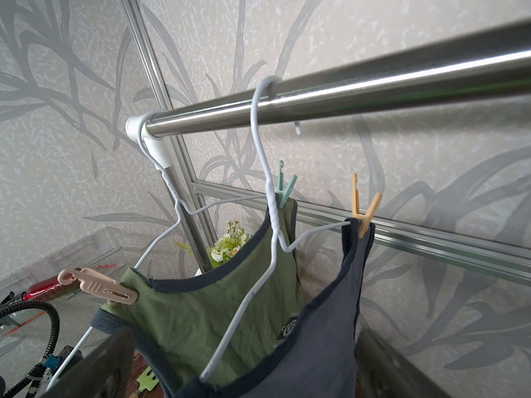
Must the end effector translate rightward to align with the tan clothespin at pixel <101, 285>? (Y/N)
N

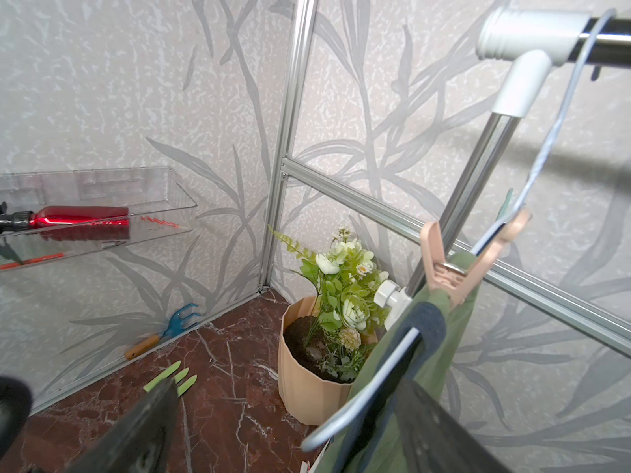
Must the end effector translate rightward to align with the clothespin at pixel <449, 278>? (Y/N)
Y

